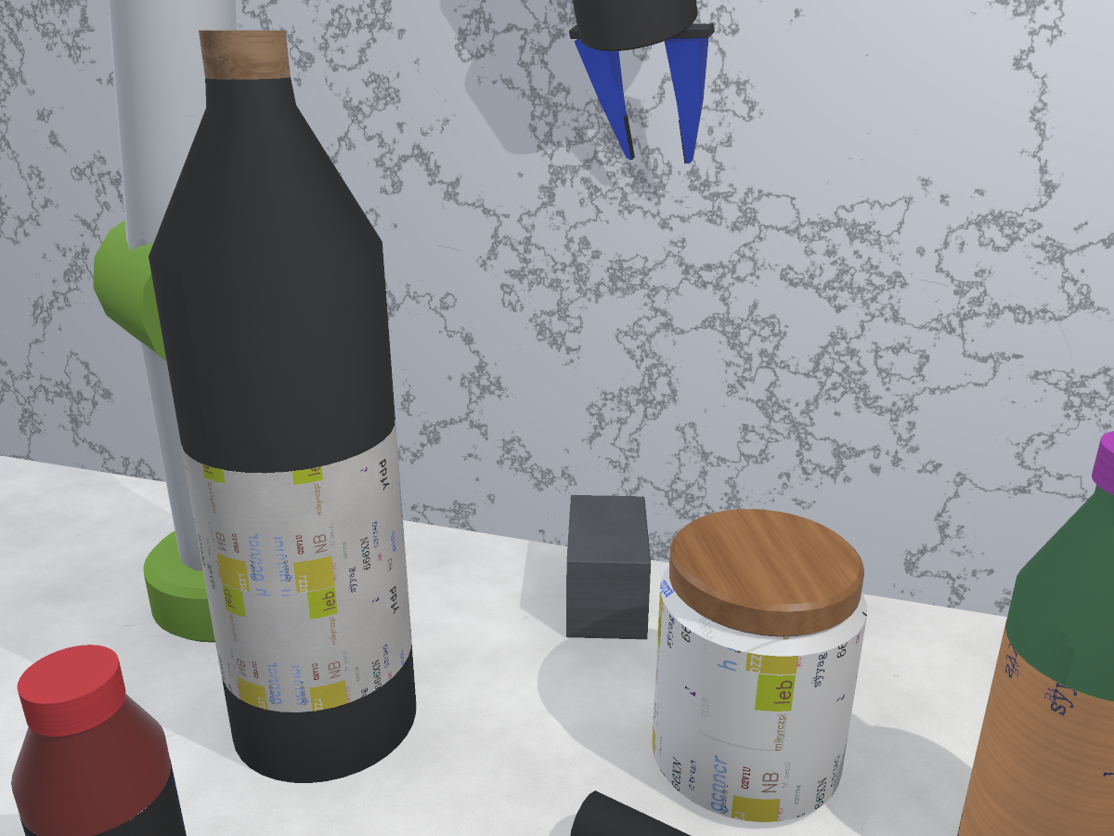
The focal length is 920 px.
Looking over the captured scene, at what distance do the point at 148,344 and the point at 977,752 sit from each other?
40.1 centimetres

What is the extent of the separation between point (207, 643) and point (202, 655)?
1.1cm

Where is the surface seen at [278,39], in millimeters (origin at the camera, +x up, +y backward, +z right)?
(135, -328, -99)

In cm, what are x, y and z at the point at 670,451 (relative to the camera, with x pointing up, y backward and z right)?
(-2.9, -78.8, 9.7)

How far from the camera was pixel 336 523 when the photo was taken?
14.58 inches

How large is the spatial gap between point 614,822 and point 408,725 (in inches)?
4.86

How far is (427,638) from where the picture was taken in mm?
511

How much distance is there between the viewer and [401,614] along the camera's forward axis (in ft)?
1.375

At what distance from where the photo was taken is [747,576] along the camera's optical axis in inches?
14.47

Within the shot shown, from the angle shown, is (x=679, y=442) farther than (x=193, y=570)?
Yes

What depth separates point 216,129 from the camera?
329 mm

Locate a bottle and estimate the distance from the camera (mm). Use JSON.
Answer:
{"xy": [287, 425], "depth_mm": 347}

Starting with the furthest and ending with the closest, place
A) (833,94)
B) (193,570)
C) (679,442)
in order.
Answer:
(679,442) > (833,94) > (193,570)

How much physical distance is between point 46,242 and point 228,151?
0.696 m

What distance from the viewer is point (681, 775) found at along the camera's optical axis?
1.300 feet

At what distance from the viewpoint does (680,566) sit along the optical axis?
14.78 inches

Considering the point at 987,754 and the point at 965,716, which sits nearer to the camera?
the point at 987,754

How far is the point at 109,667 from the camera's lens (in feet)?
1.000
